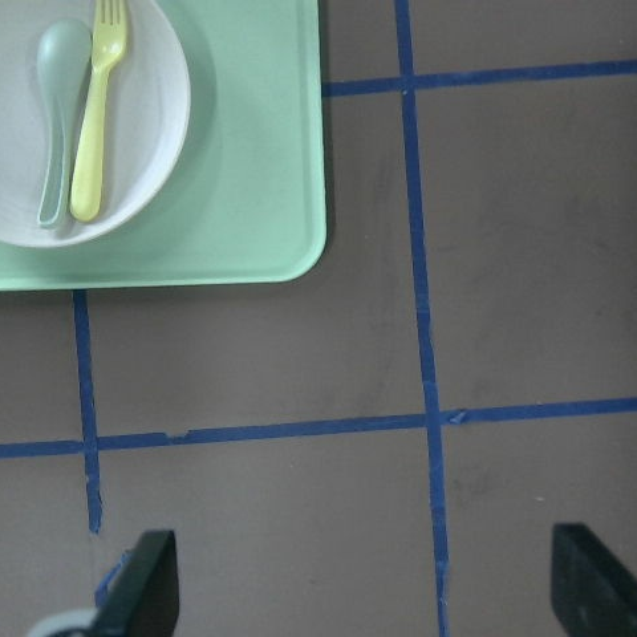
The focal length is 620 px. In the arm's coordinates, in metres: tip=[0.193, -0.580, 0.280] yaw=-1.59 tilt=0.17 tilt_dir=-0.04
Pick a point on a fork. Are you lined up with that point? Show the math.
Fork: pixel (86, 202)
Going straight down, the gripper lands at: (334, 425)
Error right in the image ≈ -0.168 m
Error up in the image ≈ 0.159 m
Image right, in the arm's axes = (cos(yaw), sin(yaw)) = (cos(-1.59), sin(-1.59)) = (-0.019, -1.000)
Image up, in the arm's axes = (-sin(yaw), cos(yaw)) = (1.000, -0.019)
Move = error right × image right + error up × image up = -0.168 × (-0.019, -1.000) + 0.159 × (1.000, -0.019) = (0.162, 0.165) m
Target = tip + move = (0.193, -0.580) + (0.162, 0.165) = (0.355, -0.415) m
Distance to move = √(0.162² + 0.165²) = 0.231 m
Lined up (within 0.02 m)? 0.231 ≥ 0.02, so no
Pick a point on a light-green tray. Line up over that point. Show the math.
Light-green tray: pixel (236, 215)
Going straight down, the gripper lands at: (334, 425)
Error right in the image ≈ -0.067 m
Error up in the image ≈ 0.152 m
Image right, in the arm's axes = (cos(yaw), sin(yaw)) = (cos(-1.59), sin(-1.59)) = (-0.019, -1.000)
Image up, in the arm's axes = (-sin(yaw), cos(yaw)) = (1.000, -0.019)
Move = error right × image right + error up × image up = -0.067 × (-0.019, -1.000) + 0.152 × (1.000, -0.019) = (0.153, 0.064) m
Target = tip + move = (0.193, -0.580) + (0.153, 0.064) = (0.346, -0.516) m
Distance to move = √(0.153² + 0.064²) = 0.166 m
Lined up already (within 0.02 m)? 0.166 ≥ 0.02, so no
